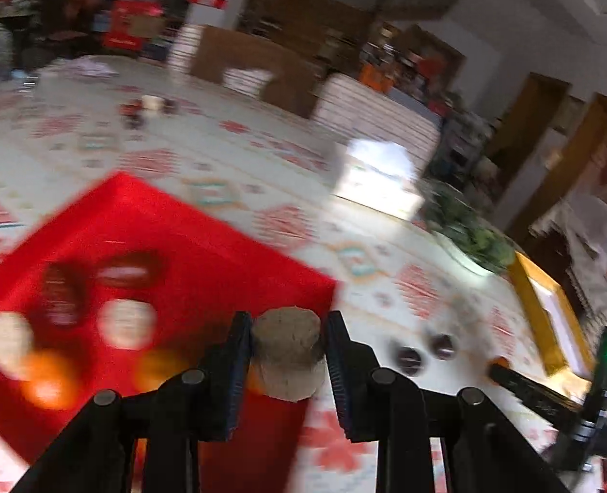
Measure the surface at [537, 298] to the surface at [251, 80], straight line. -> 36.2 inches
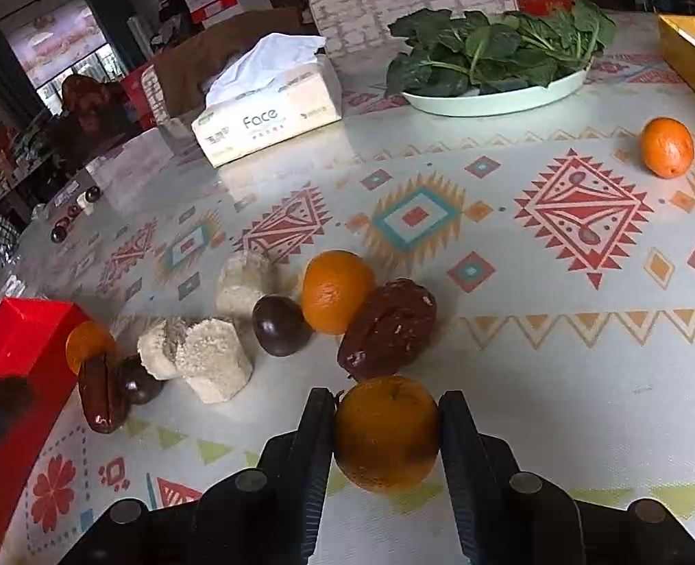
Measure the surface at [412, 72] to the surface at [417, 223], straight line. -> 6.1 inches
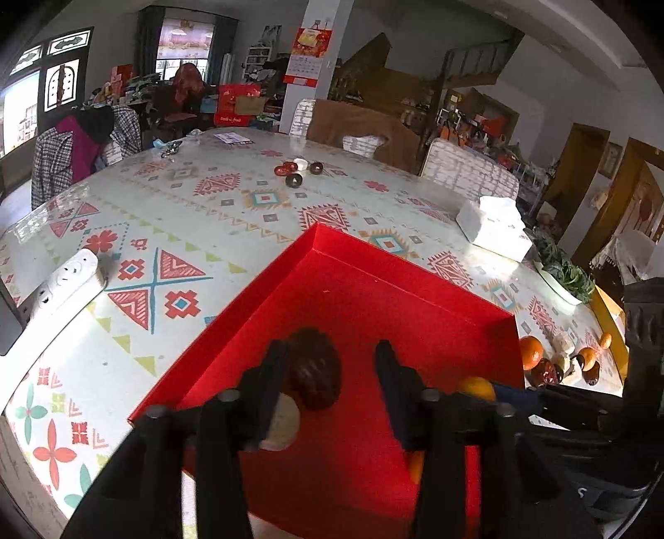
Measure the surface at [467, 140] to the surface at [144, 309], straight line. -> 122.2 inches
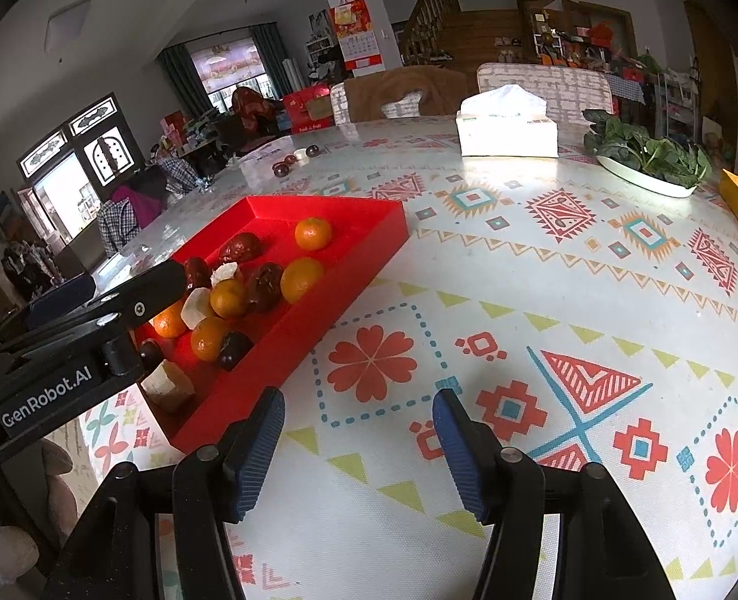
Measure the surface at [416, 78] to the surface at [376, 489], straight line. -> 38.8 inches
